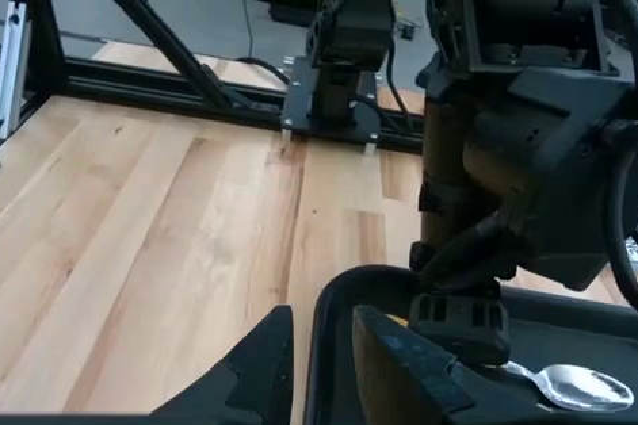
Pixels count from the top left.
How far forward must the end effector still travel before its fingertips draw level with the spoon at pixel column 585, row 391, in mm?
187 mm
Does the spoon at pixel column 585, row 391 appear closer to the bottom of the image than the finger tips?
yes
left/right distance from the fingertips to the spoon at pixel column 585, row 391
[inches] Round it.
right by 9 in
